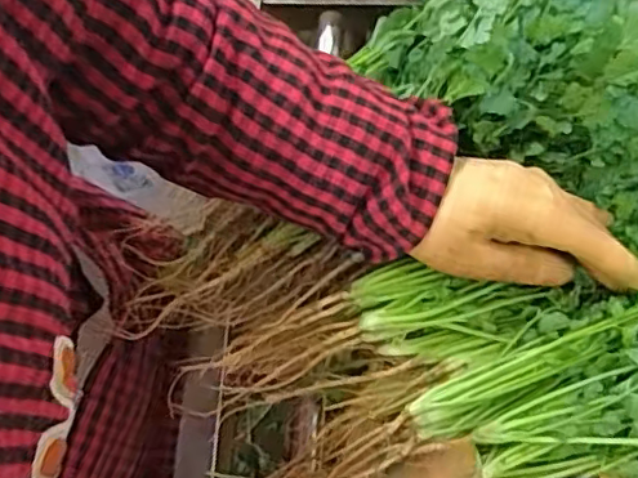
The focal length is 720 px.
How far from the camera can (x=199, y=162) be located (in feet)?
1.295

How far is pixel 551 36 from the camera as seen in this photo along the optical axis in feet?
1.380

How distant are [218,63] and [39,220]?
0.385 feet

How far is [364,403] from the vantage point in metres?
0.442

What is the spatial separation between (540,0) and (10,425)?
354 mm

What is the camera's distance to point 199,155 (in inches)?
15.39

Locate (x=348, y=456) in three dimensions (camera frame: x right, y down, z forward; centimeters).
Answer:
(1.9, 13.2, 43.8)

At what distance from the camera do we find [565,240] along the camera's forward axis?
390mm

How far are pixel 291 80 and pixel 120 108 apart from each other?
0.280 feet

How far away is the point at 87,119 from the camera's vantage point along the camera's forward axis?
14.81 inches

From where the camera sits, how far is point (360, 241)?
16.51 inches

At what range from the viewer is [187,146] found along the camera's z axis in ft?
1.269

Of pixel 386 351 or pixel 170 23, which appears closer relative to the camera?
pixel 170 23

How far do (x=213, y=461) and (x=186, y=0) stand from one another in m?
0.274

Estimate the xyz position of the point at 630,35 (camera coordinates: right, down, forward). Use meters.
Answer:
(0.179, -0.117, 0.395)

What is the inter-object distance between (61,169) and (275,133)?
0.333 feet

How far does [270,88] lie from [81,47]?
8.8 centimetres

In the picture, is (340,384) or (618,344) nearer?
(618,344)

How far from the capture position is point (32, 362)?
0.302 metres

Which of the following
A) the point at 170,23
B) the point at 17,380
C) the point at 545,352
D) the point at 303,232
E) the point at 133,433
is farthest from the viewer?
the point at 133,433

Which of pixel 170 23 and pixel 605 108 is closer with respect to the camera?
pixel 170 23

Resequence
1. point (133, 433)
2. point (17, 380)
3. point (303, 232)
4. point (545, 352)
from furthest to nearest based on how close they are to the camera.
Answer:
point (133, 433)
point (303, 232)
point (545, 352)
point (17, 380)

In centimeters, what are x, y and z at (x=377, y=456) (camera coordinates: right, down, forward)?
(3.5, 13.0, 43.0)
